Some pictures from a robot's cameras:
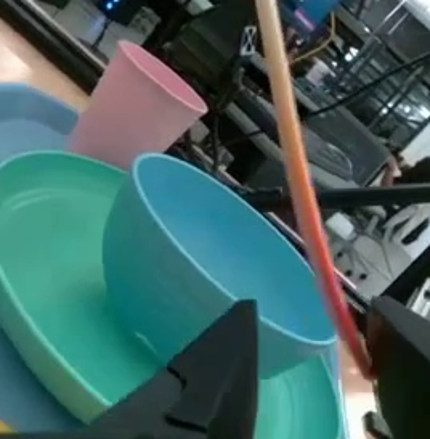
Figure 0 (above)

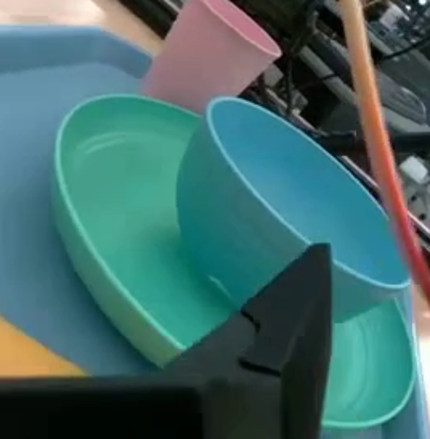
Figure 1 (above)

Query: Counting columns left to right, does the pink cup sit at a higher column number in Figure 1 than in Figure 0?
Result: yes
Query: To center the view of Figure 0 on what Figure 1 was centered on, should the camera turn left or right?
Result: left
